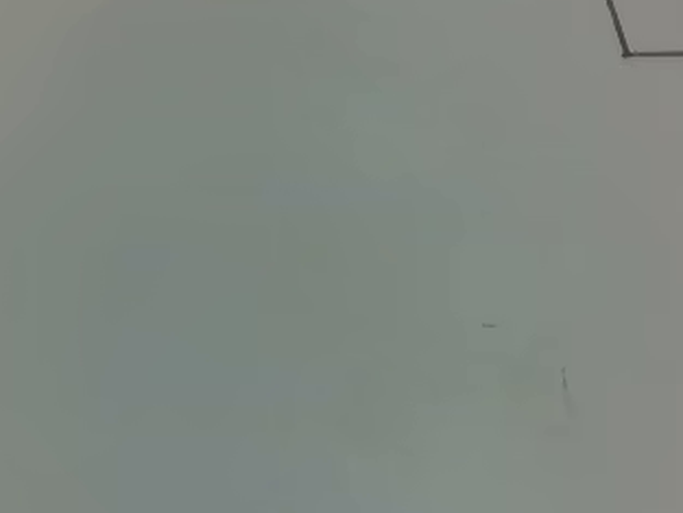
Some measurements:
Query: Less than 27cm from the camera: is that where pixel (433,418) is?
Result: no
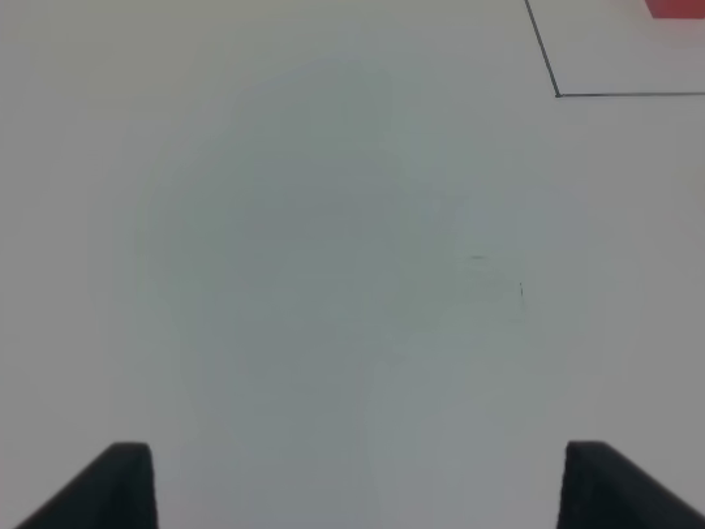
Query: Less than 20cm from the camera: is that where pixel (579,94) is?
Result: no
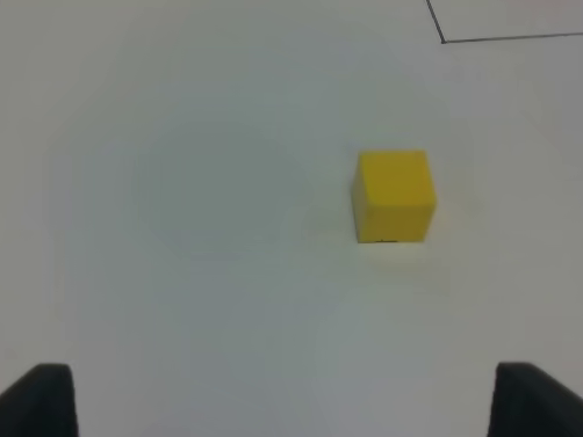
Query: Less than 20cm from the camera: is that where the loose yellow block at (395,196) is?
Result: no
